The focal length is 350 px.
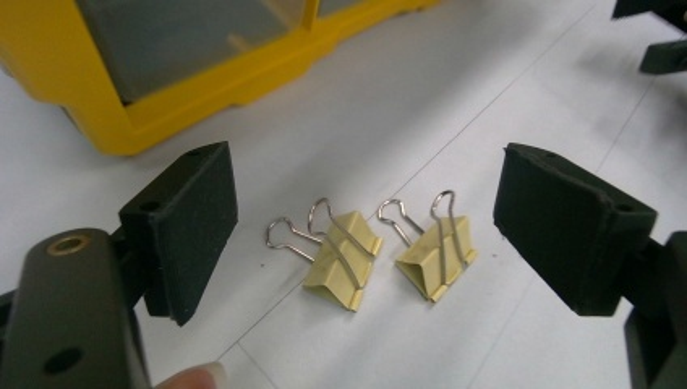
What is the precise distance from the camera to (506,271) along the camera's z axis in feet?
0.670

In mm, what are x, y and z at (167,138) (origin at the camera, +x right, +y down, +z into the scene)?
(-94, -30, 187)

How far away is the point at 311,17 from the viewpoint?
0.208 meters

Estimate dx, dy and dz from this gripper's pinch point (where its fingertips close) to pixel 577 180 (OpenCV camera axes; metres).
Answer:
(0.048, 0.002, -0.029)

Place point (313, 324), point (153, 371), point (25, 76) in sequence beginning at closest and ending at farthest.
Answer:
1. point (25, 76)
2. point (153, 371)
3. point (313, 324)

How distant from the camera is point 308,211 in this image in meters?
0.189

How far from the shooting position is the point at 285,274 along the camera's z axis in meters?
0.171

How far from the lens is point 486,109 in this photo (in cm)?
26.5

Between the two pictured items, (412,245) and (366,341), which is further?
(412,245)

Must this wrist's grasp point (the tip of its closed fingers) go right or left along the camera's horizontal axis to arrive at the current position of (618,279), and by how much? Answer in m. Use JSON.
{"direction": "right", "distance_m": 0.054}

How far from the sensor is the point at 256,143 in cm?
20.0

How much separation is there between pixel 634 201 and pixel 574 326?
163 mm

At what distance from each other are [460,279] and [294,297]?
0.304 feet

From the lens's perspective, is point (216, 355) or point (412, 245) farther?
point (412, 245)

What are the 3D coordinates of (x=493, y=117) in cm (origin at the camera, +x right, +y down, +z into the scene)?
(11.2, -5.8, 26.3)

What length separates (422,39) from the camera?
28.3cm

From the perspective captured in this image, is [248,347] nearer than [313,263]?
Yes

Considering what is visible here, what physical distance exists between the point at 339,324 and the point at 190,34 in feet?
0.497

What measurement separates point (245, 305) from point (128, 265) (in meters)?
0.097

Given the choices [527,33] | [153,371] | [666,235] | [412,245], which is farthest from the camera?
[527,33]

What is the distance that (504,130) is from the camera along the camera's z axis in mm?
260

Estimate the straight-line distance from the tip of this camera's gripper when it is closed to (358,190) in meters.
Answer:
0.096

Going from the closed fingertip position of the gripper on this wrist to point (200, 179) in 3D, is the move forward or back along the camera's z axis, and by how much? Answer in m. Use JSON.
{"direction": "back", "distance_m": 0.023}

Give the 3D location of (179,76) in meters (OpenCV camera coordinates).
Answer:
(-0.082, -0.059, 0.174)

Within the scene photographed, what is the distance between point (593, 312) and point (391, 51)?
0.762ft

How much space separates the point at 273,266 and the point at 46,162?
11.9 cm

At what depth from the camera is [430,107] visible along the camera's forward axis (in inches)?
9.84
